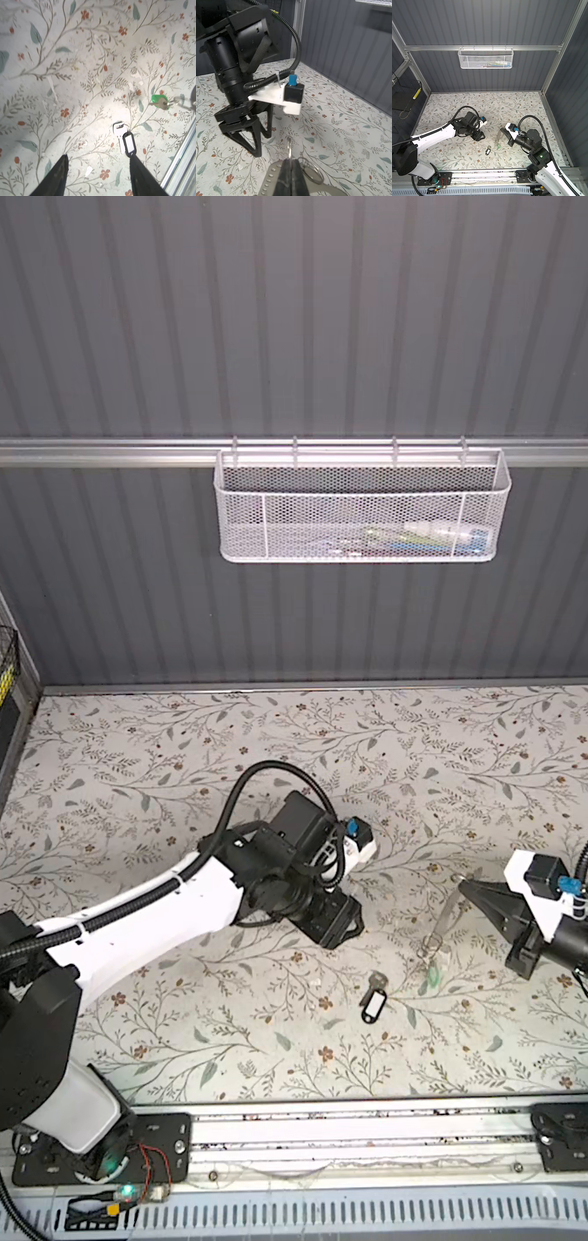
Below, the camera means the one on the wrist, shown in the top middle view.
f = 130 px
From the look of it, point <196, 128> is 401 mm from the camera.
Point <264, 7> is at a depth of 177 mm.
Point <238, 75> is at a depth of 215 mm.
Of point <334, 81> and point <258, 105>, the more distant from the viewpoint is point <334, 81>.
The z-distance from the camera to point <335, 152> is 395 mm.
The real-world distance between point <312, 41> and point <196, 128> is approximately 735 mm.
From the look of it, point <312, 41> is 824 mm from the camera.
